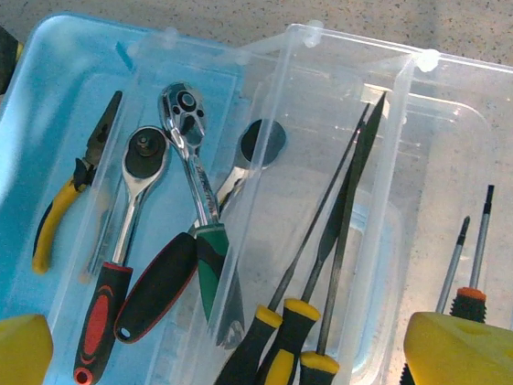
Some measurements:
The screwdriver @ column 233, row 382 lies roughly 76 mm from the fingertips.
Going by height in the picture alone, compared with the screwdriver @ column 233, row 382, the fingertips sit higher.
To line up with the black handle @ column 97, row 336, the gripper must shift left.
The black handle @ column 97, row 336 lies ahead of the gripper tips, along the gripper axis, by 71 mm.
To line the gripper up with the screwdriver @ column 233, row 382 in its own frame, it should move 4 mm right and 68 mm down.
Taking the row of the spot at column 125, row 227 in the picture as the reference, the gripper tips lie below it.
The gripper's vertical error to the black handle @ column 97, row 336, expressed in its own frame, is 79 mm down.
